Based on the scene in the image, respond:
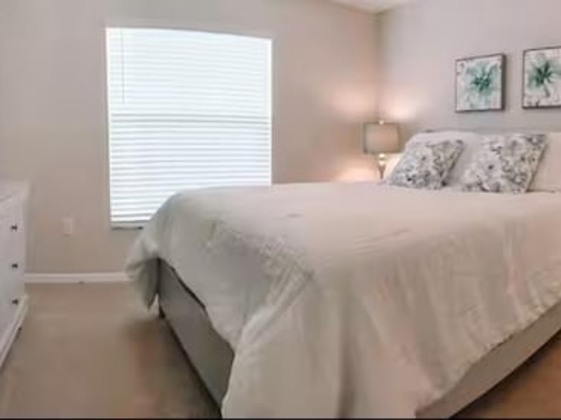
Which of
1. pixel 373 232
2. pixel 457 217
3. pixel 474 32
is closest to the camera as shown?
pixel 373 232

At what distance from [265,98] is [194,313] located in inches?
104

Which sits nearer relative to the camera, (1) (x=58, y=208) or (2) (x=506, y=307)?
(2) (x=506, y=307)

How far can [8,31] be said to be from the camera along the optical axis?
4.50 m

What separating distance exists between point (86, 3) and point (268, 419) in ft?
12.5

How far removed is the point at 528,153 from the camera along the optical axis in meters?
3.74

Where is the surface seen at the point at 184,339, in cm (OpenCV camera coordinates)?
(-42, 57, 296)

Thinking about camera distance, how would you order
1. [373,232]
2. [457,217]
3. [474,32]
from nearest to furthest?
[373,232]
[457,217]
[474,32]

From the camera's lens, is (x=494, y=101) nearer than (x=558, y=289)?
No

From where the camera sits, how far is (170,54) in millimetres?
4734

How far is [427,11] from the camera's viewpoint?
504cm

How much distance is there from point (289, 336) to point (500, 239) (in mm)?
1099

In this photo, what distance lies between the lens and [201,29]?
15.7ft

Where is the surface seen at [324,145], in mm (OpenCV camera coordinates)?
(351, -506, 5297)

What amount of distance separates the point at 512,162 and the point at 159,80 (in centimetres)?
246

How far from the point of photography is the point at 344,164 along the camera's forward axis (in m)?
5.40

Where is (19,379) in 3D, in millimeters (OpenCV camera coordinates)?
(-597, 389, 1578)

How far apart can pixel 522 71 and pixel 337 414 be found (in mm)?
3499

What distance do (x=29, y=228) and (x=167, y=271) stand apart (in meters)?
1.57

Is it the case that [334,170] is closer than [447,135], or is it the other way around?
[447,135]

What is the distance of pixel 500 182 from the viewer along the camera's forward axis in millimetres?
3695

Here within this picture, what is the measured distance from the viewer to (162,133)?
478 centimetres

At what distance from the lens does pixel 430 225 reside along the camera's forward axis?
7.39 feet
